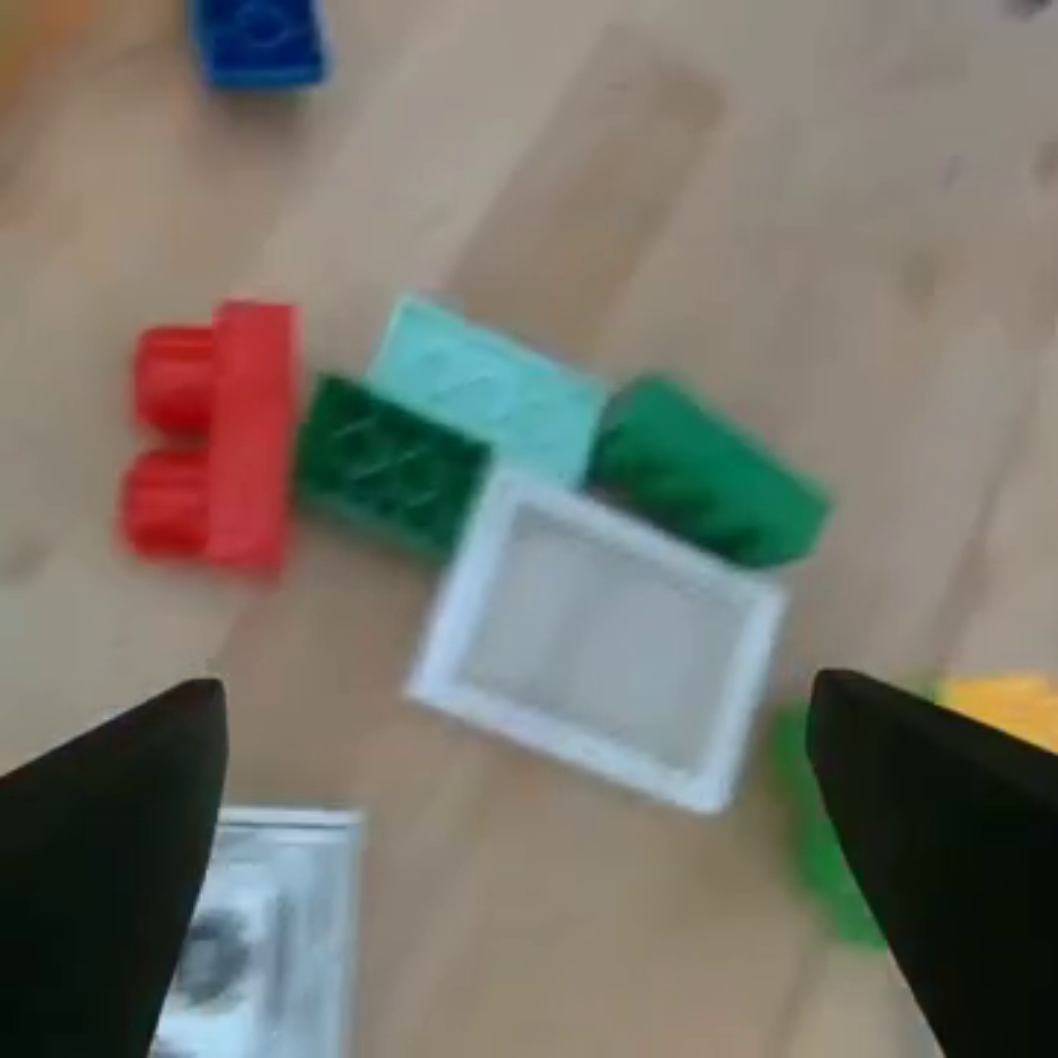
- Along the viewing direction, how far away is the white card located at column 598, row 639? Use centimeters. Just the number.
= 24.8
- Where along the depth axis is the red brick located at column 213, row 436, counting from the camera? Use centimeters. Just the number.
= 21.8
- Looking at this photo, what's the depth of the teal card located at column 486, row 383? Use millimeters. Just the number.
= 258
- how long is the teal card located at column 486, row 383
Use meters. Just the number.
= 0.064
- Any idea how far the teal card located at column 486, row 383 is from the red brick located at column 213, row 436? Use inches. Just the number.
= 3.1
